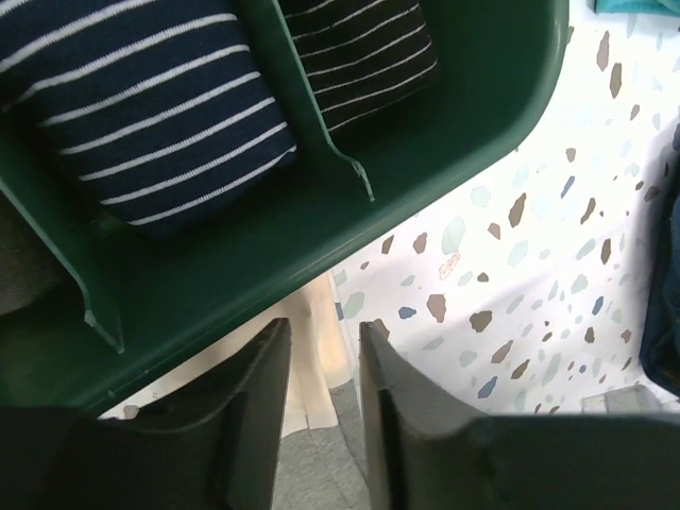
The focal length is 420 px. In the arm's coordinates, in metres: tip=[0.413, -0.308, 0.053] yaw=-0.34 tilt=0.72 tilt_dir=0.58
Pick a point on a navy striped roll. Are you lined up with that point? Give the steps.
Navy striped roll: at (147, 92)
Going straight down, the gripper lands at: (286, 293)
Gap right in the image ≈ -0.052 m
Gap up in the image ≈ 0.074 m
Image right, in the arm's axes = (cos(yaw), sin(yaw)) = (cos(-0.34), sin(-0.34)) = (0.943, -0.333)
Image up, in the arm's axes = (-sin(yaw), cos(yaw)) = (0.333, 0.943)
Move = gap right × image right + gap up × image up = -0.052 × (0.943, -0.333) + 0.074 × (0.333, 0.943) = (-0.024, 0.087) m
Goal = tip + move = (0.413, -0.308) + (-0.024, 0.087) = (0.389, -0.221) m
Length of the move = √((-0.024)² + 0.087²) = 0.090 m
Lined up (within 0.02 m)? 0.090 ≥ 0.02, so no
